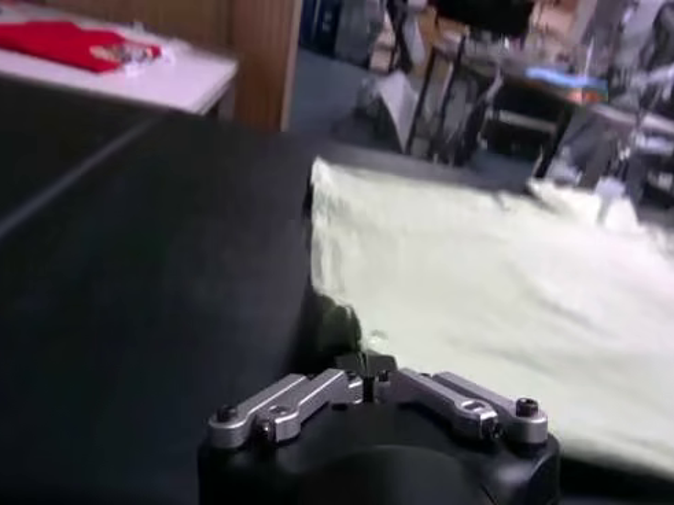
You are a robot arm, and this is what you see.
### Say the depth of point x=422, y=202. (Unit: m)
0.569 meters

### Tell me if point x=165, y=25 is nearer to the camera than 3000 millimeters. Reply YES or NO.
YES

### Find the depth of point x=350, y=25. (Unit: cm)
574.4 centimeters

